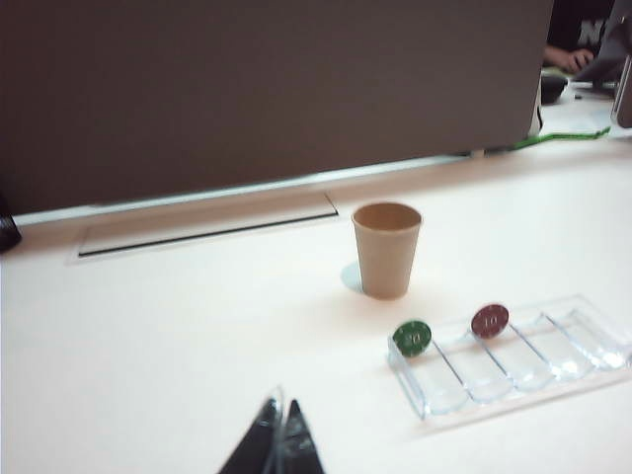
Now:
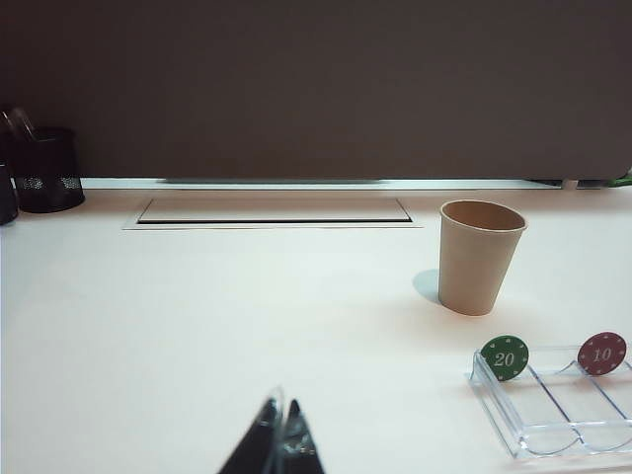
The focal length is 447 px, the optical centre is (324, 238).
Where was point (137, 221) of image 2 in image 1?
[78, 254]
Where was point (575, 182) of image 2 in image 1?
[481, 151]
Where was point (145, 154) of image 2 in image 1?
[74, 184]
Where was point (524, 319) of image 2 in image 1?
[433, 296]
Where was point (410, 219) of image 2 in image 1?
[336, 213]
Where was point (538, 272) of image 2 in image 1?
[446, 249]
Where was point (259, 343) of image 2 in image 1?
[208, 359]
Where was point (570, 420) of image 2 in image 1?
[463, 383]
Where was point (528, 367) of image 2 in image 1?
[432, 342]
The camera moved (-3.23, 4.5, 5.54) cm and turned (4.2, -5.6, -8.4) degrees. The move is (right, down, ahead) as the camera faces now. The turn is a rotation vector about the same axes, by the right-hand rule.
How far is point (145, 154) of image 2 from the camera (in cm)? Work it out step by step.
Same point in image 1: (74, 184)
Lens distortion: small
Corrected for the turn = (74, 184) rotated by (-4.2, 5.6, 8.4) degrees = (138, 188)
Shift in y = 188 - 154 = 34 px
Pixels from centre = 188 - 238 = -50 px
Depth = (focal length * move down - pixels from centre * move ahead) / shift = (447 * 4.5 - (-50) * 5.54) / 34 = (2011.5 - (-277)) / 34 = 2288.5 / 34 = 67.3 cm
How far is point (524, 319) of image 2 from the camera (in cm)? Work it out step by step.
Same point in image 1: (433, 296)
Lens distortion: small
Corrected for the turn = (433, 296) rotated by (-4.2, 5.6, 8.4) degrees = (470, 351)
Shift in x = 470 - 524 = -54 px
Pixels from centre = 470 - 324 = 146 px
Depth = (focal length * move right - pixels from centre * move ahead) / shift = (447 * (-3.23) - 146 * 5.54) / (-54) = (-1443.81 - 808.84) / (-54) = -2252.65 / (-54) = 41.7 cm
